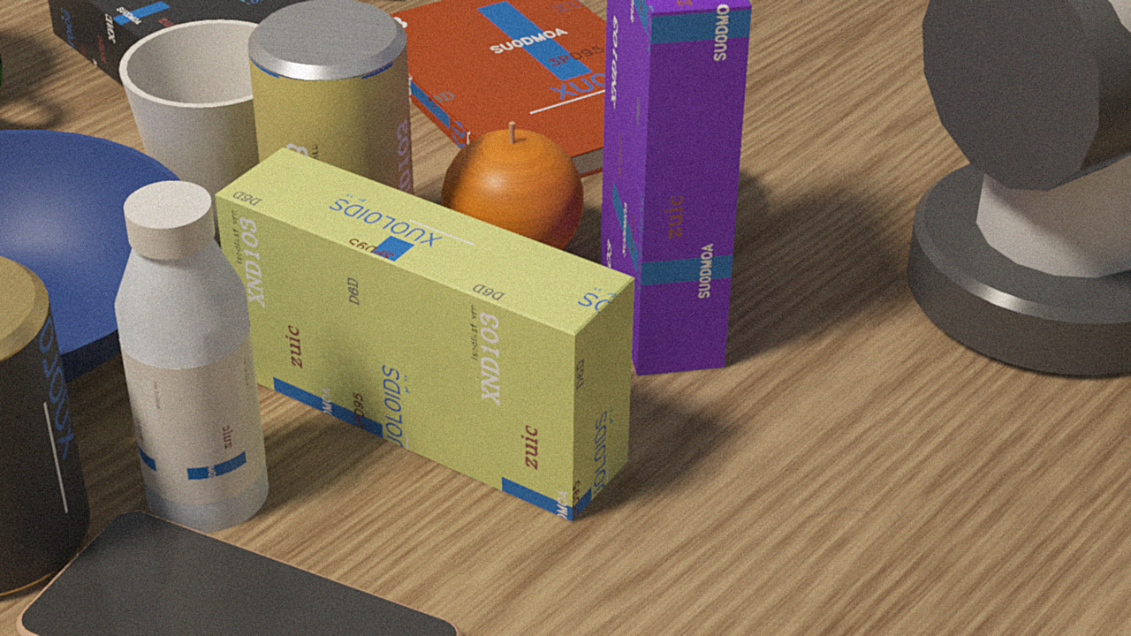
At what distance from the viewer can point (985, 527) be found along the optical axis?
2.394 feet

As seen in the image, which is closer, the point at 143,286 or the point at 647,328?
the point at 143,286

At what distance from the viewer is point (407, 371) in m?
0.736

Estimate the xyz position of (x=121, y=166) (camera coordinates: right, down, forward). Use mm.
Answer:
(-200, -68, 852)

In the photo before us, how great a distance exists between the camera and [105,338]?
2.437 ft

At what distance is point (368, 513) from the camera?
73.3 centimetres

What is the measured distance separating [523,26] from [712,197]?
29.8 cm

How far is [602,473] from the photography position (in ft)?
2.424

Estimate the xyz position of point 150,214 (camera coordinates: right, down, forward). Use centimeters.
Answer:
(-14.4, -3.6, 65.6)

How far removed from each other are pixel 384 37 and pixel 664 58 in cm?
13.5

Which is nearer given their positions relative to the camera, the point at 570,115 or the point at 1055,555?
the point at 1055,555

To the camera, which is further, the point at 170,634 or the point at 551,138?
the point at 551,138

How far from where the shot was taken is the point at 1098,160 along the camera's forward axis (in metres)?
0.739

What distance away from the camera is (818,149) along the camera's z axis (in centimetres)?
94.8

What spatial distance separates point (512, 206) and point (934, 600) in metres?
0.254

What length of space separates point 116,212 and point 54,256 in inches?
1.38

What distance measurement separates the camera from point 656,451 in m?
0.763
